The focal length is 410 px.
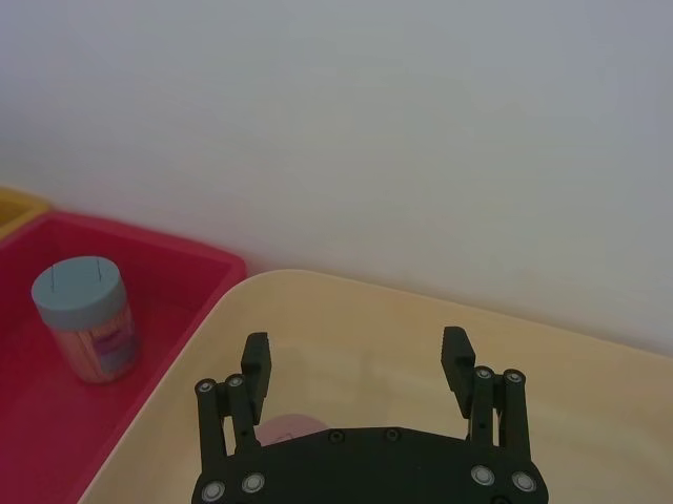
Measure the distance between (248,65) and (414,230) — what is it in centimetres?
14.0

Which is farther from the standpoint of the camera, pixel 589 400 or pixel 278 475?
pixel 589 400

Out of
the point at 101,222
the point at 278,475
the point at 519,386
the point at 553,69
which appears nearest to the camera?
the point at 278,475

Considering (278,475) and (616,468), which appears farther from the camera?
(616,468)

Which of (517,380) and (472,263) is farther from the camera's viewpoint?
(472,263)

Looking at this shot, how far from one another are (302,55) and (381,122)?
55 mm

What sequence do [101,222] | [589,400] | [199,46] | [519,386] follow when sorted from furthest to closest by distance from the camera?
[101,222]
[589,400]
[199,46]
[519,386]

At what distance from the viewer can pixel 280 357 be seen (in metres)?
0.321

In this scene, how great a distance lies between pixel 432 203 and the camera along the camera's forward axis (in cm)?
25.4

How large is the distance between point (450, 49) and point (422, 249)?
12.2 centimetres

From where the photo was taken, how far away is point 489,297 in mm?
289

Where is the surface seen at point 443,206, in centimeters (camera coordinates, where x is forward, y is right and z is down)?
(25.4, 6.4, -2.8)

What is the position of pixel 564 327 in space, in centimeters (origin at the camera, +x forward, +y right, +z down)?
(28.9, 15.9, 5.3)

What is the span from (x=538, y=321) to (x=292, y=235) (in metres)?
0.185

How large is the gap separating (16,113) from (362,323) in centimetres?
30.0

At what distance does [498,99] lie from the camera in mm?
212

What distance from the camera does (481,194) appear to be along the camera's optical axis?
0.245 metres

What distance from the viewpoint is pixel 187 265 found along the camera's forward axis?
313 millimetres

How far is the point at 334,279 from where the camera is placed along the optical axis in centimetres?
28.9

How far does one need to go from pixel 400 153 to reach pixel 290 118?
2.65 inches

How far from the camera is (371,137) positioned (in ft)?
0.772

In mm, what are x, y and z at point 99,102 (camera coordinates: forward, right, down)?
(279, -163, -102)

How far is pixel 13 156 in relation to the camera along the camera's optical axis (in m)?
0.330
